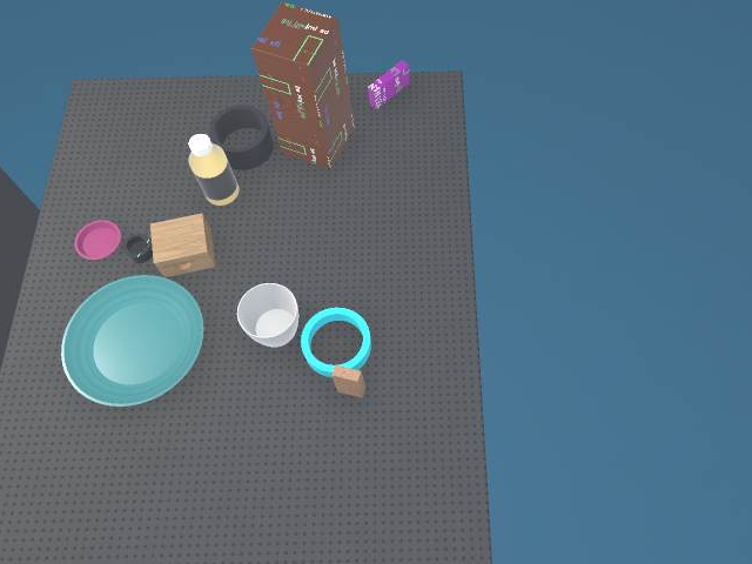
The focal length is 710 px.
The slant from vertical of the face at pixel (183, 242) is 90°.
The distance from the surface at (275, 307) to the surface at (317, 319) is 7.2 cm.
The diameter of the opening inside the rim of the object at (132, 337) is 18.8 cm.
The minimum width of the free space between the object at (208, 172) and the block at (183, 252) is 4.3 cm.
